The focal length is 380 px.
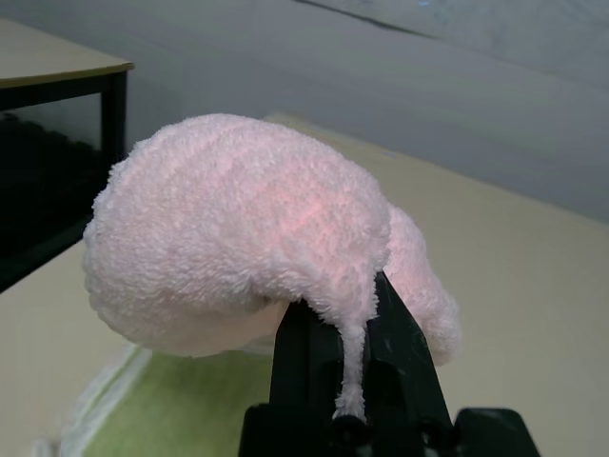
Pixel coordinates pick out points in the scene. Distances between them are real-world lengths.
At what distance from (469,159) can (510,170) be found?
0.131 m

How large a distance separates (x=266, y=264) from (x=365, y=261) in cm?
2.5

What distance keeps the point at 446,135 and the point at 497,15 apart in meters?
0.348

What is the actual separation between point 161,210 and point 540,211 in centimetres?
94.4

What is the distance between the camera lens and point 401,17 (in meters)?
1.107

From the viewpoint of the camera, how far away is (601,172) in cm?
111.8

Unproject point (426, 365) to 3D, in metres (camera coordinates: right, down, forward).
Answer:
(0.025, 0.027, 0.075)

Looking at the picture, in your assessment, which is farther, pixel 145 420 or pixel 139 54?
pixel 139 54

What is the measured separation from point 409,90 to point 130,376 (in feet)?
3.822

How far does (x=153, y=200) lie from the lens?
0.354 ft

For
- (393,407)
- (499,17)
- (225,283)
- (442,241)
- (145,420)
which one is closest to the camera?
(393,407)

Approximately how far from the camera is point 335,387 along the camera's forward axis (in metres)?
0.077

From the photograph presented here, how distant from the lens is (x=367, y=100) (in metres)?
1.218

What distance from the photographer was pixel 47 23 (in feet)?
4.675

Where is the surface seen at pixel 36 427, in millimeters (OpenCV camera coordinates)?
(-164, 120, 227)

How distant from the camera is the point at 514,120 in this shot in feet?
3.677

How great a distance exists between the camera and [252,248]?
9.2cm

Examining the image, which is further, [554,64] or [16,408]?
[554,64]

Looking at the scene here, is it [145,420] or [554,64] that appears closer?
[145,420]

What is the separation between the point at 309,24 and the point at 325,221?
127.2 cm

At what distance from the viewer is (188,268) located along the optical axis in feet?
0.320

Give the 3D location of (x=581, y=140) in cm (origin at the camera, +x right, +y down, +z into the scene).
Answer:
(82.3, -26.9, 109.6)

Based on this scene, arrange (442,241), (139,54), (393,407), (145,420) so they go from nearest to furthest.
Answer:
1. (393,407)
2. (145,420)
3. (442,241)
4. (139,54)
